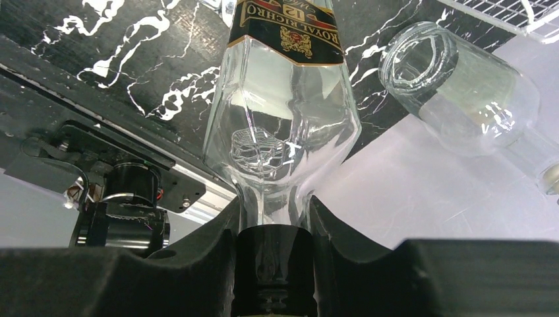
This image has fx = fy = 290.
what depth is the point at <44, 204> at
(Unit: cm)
I'd say 38.5 centimetres.
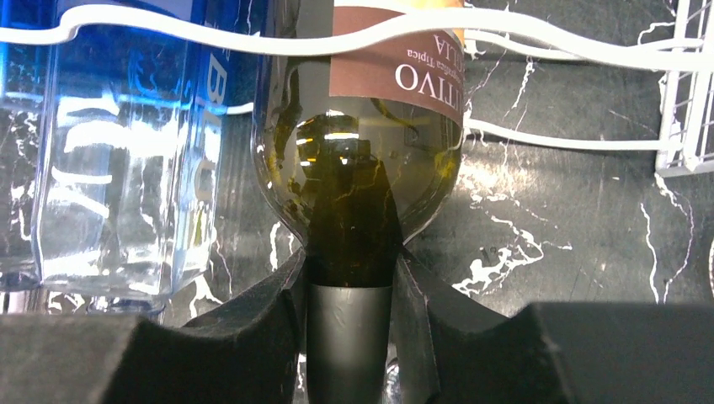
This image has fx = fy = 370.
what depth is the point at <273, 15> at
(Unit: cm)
I'd say 11.8 centimetres.
